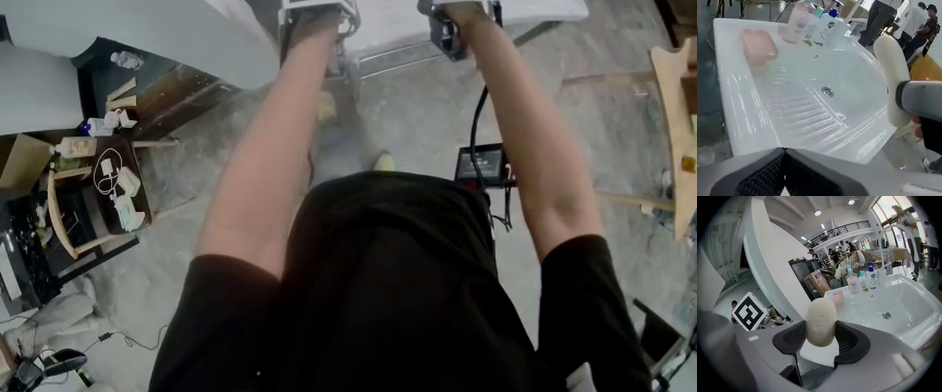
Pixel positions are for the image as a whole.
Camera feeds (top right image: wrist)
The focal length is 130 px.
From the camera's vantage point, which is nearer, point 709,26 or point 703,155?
point 703,155

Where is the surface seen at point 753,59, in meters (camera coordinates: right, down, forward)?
(-0.155, -0.092, 0.280)

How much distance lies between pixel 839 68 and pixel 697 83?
838mm

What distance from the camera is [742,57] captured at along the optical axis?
260 millimetres

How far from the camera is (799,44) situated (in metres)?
0.445

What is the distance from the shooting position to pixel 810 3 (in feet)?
1.072

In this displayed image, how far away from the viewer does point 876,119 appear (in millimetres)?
386

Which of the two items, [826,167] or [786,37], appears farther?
[786,37]

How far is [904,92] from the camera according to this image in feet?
0.350

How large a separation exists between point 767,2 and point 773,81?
2.441ft

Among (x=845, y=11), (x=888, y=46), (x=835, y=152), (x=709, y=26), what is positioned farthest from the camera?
(x=845, y=11)

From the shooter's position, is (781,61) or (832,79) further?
(832,79)

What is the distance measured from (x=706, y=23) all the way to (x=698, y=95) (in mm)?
979

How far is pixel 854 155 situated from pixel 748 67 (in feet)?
0.947

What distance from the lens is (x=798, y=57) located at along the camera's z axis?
0.444m

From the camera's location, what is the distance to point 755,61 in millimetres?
286

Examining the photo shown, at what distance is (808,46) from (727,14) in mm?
1524

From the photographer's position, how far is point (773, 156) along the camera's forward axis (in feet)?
0.288

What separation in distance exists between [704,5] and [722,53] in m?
1.922

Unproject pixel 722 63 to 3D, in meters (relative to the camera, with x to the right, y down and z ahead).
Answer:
(-0.188, -0.066, 0.207)

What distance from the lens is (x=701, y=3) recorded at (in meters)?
1.091

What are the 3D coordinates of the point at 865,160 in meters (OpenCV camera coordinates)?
(0.093, 0.122, 0.259)

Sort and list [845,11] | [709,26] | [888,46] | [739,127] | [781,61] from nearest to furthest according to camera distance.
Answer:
[888,46] → [739,127] → [781,61] → [709,26] → [845,11]
